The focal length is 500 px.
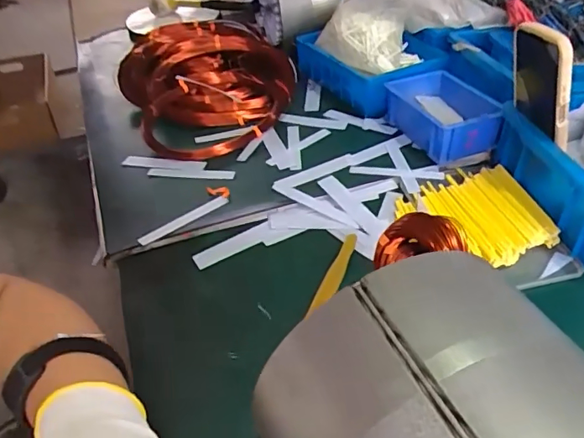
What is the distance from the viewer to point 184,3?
1029 millimetres

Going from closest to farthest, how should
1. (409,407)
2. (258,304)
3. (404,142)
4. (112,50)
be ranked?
(409,407), (258,304), (404,142), (112,50)

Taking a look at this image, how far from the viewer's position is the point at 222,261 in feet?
1.71

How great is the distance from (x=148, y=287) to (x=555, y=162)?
419mm

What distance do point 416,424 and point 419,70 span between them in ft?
2.00

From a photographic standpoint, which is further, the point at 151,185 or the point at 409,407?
the point at 151,185

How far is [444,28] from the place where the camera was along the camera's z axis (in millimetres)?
723

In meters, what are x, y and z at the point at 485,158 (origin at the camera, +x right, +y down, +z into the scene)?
(0.244, -0.077, 0.632)

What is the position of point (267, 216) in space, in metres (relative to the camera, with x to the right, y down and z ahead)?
(-0.028, -0.002, 0.560)

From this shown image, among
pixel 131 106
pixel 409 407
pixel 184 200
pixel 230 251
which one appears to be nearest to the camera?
pixel 409 407

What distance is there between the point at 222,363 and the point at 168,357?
5.0cm

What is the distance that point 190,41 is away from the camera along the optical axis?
80.5 centimetres

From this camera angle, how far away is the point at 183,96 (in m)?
0.75

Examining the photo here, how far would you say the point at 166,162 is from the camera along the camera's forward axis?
64.6cm

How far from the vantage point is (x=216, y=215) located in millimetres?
562

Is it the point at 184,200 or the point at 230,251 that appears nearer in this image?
the point at 230,251

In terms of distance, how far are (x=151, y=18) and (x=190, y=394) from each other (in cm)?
91.9

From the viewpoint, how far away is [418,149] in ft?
2.13

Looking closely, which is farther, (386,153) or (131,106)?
(131,106)

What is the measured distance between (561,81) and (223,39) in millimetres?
516

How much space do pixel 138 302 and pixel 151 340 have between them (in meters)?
0.05

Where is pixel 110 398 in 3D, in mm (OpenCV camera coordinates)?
(-94, 92, 258)

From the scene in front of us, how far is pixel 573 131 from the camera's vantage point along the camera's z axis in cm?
59.0
